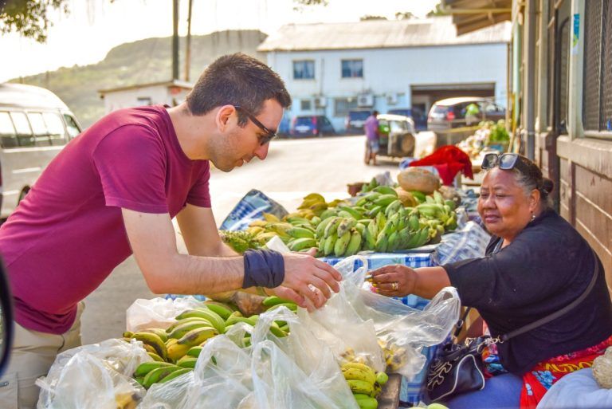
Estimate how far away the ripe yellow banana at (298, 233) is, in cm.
564.5
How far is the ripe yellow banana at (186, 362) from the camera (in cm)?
289.5
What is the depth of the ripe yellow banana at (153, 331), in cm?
325.4
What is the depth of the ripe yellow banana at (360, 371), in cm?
285.4
